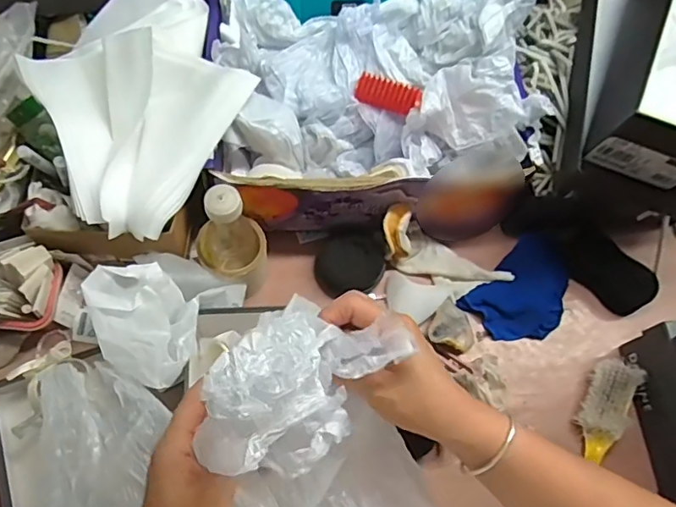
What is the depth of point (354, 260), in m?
0.697
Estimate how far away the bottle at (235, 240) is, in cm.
62.5
